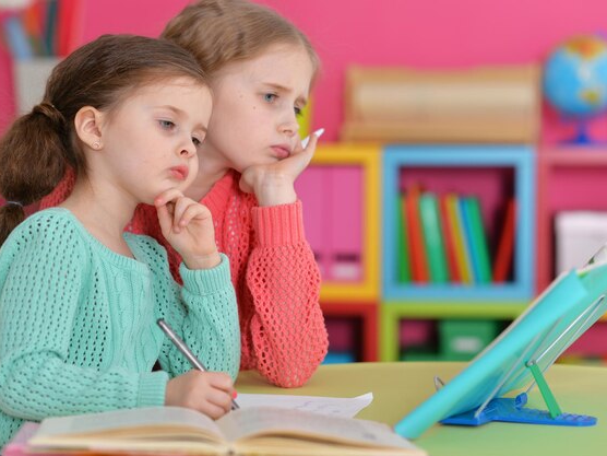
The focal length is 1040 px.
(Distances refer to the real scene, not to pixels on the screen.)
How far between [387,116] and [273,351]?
1807mm

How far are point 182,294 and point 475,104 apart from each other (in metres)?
1.93

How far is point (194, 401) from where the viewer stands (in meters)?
1.03

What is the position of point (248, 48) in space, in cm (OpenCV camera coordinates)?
(-8, -25, 147)

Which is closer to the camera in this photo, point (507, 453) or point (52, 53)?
point (507, 453)

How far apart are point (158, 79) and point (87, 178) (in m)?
0.14

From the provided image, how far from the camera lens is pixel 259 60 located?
1.47 metres

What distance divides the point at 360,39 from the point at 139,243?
2.22 m

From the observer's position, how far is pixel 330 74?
11.2 feet

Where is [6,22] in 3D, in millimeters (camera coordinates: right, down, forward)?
(-977, -674, 3424)

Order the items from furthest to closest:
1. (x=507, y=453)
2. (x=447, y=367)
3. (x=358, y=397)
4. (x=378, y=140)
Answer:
1. (x=378, y=140)
2. (x=447, y=367)
3. (x=358, y=397)
4. (x=507, y=453)

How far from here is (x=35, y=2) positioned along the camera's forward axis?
3.47 m

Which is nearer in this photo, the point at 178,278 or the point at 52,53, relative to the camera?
the point at 178,278

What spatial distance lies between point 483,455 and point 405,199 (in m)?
2.21

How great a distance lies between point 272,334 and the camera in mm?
1412

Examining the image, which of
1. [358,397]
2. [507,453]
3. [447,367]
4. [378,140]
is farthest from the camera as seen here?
[378,140]

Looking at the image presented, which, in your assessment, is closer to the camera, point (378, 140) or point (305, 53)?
point (305, 53)

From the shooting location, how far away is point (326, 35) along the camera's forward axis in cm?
342

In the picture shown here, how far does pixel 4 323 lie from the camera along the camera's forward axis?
1057mm

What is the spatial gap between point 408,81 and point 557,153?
19.4 inches

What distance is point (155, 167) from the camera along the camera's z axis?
1.22m

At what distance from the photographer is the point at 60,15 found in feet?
11.2

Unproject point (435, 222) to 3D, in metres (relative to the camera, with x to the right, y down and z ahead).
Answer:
(0.39, -0.02, 3.12)
